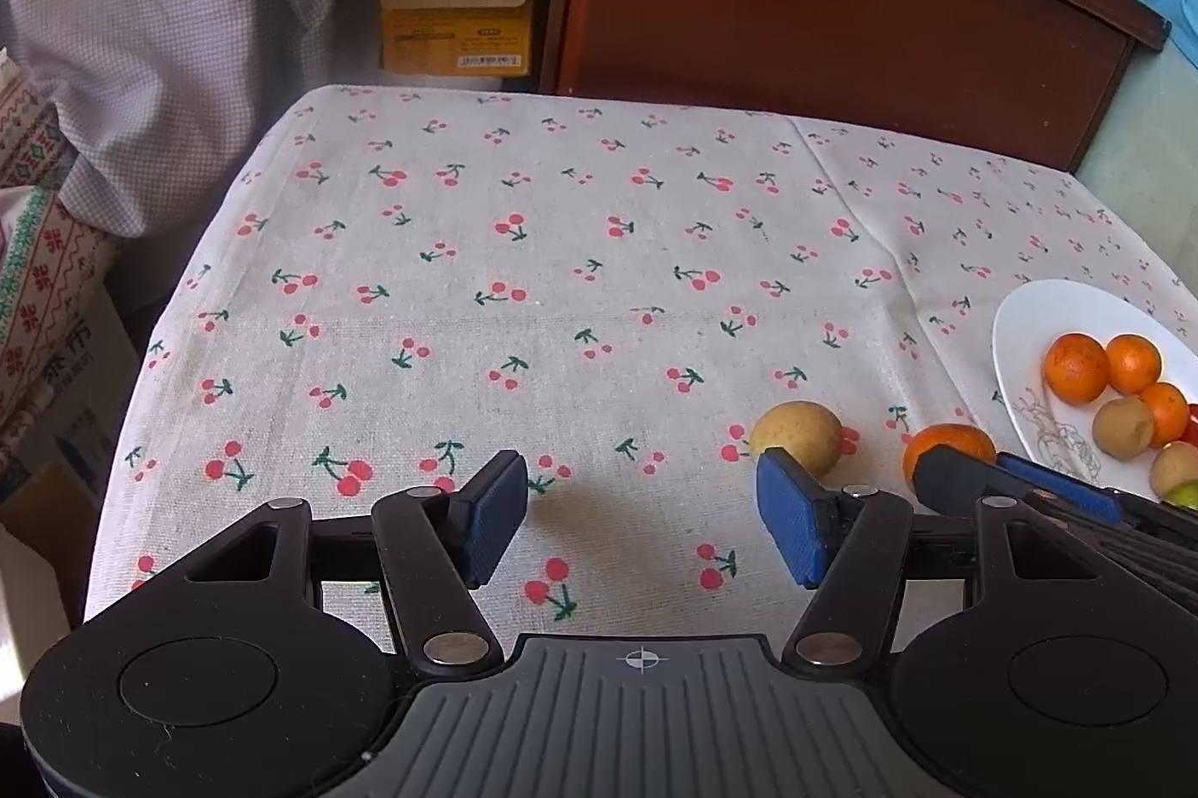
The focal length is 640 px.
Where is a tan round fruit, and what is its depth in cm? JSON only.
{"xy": [806, 429], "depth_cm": 17.5}
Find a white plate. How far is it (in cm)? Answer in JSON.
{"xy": [1038, 314], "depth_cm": 26.4}
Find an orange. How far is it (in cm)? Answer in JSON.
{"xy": [1076, 360], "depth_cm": 22.0}
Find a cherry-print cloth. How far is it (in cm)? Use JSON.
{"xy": [423, 284], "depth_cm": 22.0}
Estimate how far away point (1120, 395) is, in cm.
24.1
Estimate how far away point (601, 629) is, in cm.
14.4
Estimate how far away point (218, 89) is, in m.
0.349
